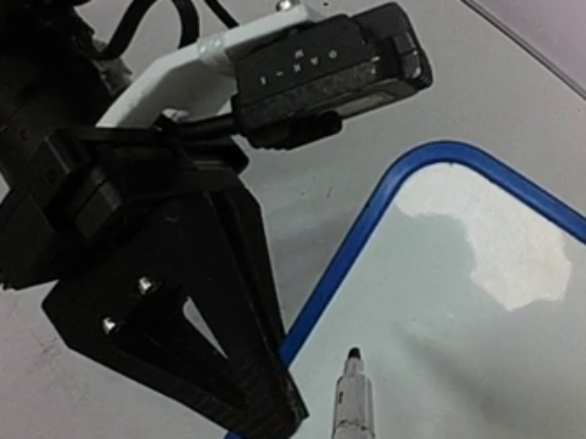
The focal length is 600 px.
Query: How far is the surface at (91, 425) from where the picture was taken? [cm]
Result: 27.5 centimetres
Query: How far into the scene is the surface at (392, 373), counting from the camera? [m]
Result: 0.159 metres
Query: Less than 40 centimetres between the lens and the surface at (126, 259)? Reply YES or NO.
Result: YES
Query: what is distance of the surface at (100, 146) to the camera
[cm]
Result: 15.3 centimetres
